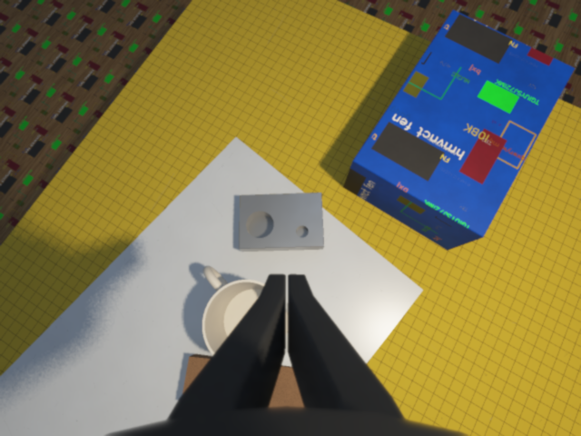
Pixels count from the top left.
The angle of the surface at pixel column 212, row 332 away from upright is 2 deg.
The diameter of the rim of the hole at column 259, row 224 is 36 mm.
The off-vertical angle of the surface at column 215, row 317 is 4 deg.
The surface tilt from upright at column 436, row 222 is 0 deg.
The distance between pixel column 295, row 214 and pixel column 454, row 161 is 195 mm.
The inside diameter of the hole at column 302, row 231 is 16 mm.
